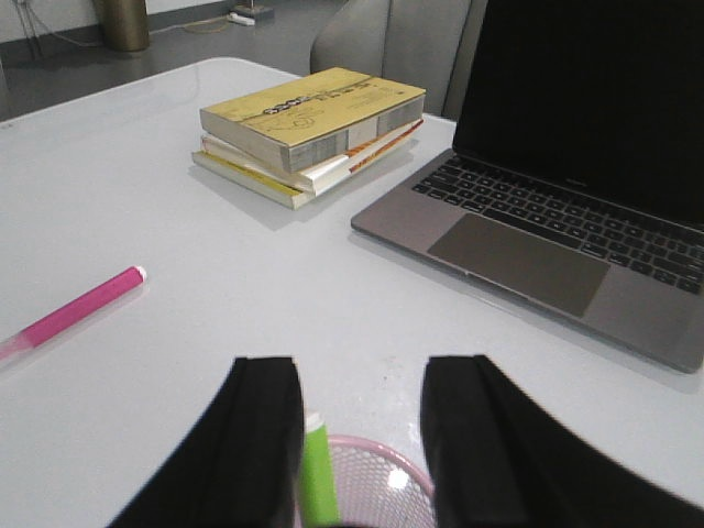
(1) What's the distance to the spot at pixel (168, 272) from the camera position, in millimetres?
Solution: roughly 465 millimetres
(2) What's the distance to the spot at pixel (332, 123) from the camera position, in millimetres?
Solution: roughly 554 millimetres
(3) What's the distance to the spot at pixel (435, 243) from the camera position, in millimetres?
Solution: roughly 501 millimetres
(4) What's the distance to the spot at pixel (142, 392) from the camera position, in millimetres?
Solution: roughly 364 millimetres
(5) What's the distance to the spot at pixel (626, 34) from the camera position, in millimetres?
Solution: roughly 516 millimetres
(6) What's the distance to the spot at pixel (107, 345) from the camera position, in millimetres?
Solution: roughly 396 millimetres
